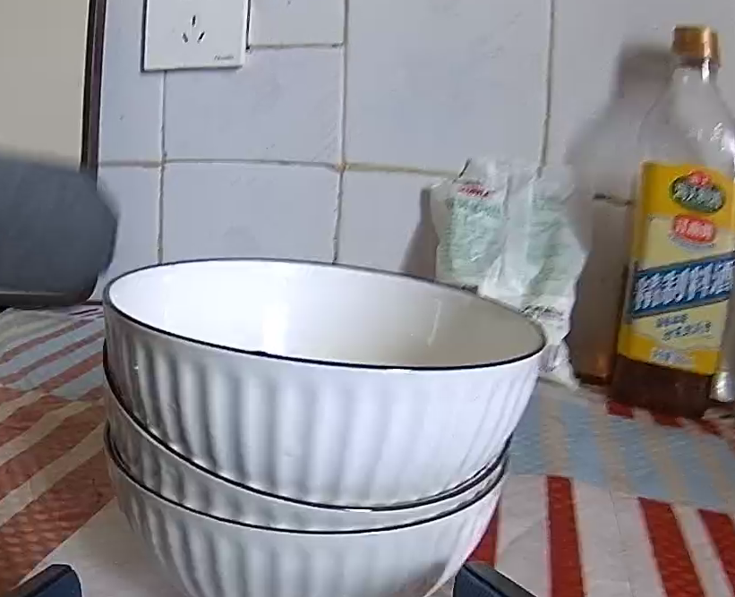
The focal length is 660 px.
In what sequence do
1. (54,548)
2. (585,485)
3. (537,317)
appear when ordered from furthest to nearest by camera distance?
(537,317) → (585,485) → (54,548)

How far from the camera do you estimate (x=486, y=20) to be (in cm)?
46.5

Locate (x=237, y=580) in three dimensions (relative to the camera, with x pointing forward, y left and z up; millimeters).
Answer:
(144, 30, -65)

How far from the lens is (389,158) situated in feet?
1.64

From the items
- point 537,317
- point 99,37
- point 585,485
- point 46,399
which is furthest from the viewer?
point 99,37

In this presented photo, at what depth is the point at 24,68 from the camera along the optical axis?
19.98 inches

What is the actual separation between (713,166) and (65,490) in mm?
420

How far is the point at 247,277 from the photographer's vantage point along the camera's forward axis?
0.21 m

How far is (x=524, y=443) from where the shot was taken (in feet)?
1.13

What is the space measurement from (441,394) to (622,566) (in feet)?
0.55

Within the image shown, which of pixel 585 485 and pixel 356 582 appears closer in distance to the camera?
pixel 356 582

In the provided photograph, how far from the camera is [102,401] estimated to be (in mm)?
348

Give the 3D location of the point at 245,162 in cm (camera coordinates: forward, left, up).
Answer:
(52.3, 9.4, 11.1)

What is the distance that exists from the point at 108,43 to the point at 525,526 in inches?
19.69

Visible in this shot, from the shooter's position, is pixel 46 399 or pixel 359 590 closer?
pixel 359 590

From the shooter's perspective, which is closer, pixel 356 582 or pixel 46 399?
pixel 356 582

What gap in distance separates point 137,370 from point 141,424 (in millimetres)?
16

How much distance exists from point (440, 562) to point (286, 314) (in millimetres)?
102

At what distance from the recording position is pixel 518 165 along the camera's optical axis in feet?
1.58

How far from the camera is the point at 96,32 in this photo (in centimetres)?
49.5

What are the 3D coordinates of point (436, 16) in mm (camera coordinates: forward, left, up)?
(472, -57, 214)

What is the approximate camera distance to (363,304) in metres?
0.22

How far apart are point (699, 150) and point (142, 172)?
16.97 inches
